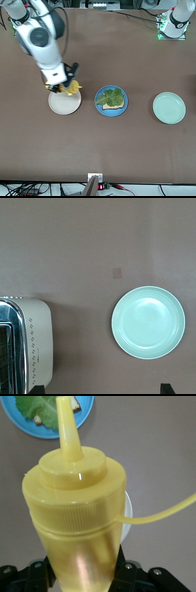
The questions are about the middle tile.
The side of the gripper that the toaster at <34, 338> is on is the left.
